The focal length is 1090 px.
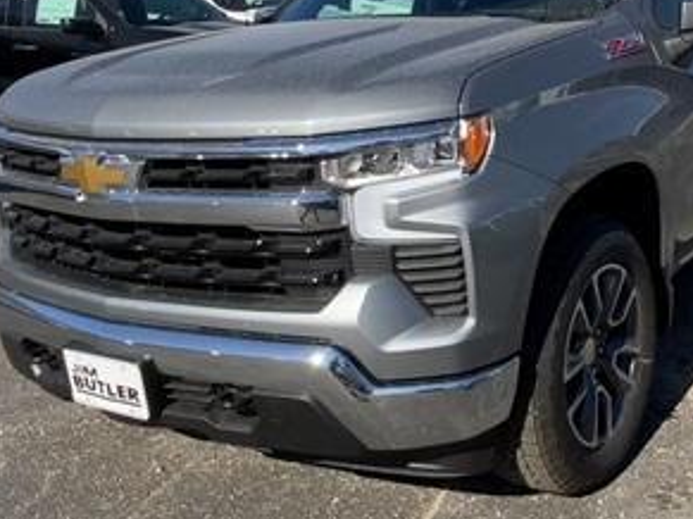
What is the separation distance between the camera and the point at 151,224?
2.95 m

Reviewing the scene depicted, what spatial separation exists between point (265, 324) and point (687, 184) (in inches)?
68.0

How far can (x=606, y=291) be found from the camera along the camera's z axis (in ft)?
10.6

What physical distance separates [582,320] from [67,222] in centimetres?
151

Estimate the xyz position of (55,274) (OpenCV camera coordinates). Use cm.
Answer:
(-84, 4, 327)

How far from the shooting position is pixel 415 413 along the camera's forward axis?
2.68 m

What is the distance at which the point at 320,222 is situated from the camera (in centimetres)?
268

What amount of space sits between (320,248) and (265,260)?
0.53ft

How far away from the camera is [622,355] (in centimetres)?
336

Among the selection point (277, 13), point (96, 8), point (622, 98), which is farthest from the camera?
point (96, 8)

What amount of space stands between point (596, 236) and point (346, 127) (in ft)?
2.89

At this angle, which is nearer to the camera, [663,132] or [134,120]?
[134,120]

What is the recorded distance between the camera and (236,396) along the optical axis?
280 cm

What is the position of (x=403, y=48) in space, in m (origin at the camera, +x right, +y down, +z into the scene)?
(0.17, -0.62, 3.16)

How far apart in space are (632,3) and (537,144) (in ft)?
3.38

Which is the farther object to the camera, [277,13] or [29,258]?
[277,13]

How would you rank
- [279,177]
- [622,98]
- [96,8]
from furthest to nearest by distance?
[96,8]
[622,98]
[279,177]

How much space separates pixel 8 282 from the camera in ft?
11.2

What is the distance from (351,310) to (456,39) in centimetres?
102

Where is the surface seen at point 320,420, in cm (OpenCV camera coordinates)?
(-6, 39, 270)

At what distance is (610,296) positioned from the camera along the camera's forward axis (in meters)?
3.24

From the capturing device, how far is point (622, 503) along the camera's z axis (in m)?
3.25

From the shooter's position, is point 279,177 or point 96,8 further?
point 96,8
